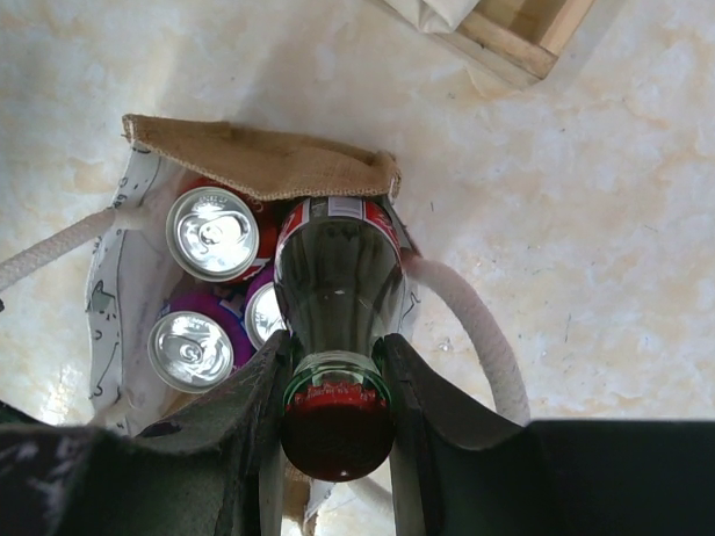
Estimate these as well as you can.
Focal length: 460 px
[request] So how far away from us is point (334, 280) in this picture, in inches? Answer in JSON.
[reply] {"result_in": 5.9}
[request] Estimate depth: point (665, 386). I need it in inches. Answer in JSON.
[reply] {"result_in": 15.1}
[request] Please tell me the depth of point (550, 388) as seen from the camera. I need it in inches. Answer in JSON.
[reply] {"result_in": 15.3}
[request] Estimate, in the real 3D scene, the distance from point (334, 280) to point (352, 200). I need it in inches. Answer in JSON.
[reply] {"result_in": 2.2}
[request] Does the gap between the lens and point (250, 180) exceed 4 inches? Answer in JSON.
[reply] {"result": true}
